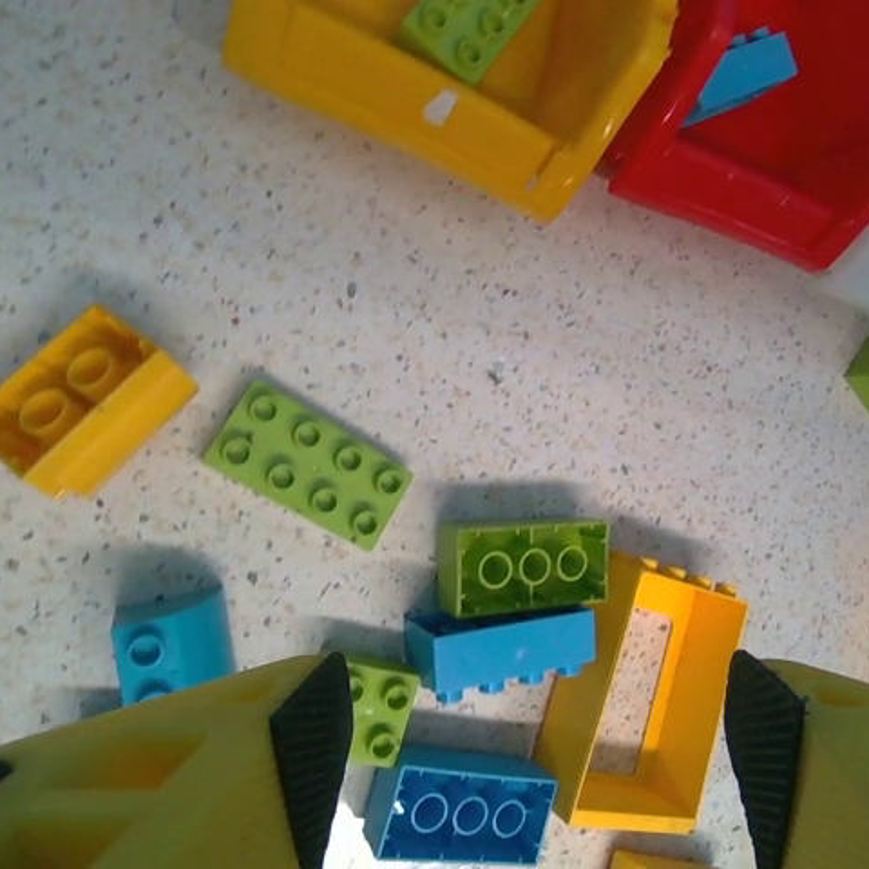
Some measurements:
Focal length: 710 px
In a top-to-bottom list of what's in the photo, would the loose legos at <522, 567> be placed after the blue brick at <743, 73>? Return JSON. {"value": "yes"}
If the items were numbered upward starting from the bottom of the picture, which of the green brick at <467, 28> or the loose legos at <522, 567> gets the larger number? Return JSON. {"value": "the green brick"}
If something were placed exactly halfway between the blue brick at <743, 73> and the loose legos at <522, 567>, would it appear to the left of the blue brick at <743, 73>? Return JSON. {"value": "yes"}
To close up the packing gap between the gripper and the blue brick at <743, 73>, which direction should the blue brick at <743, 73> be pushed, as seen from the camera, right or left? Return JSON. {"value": "left"}
